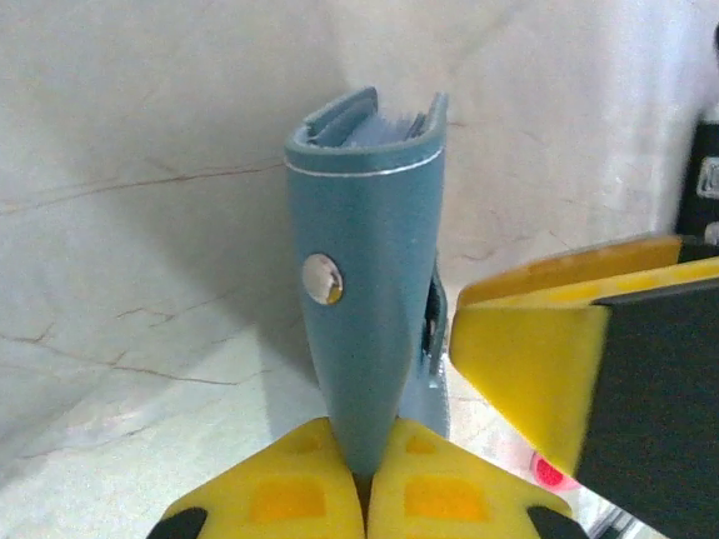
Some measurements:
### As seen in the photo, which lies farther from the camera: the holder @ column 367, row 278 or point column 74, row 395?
Point column 74, row 395

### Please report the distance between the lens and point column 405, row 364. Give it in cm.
7.3 centimetres

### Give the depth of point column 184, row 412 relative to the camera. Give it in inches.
4.4 inches

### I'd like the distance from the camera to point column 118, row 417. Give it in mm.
100 millimetres

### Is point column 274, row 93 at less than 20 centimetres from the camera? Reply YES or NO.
YES

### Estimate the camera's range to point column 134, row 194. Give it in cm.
9.3 centimetres

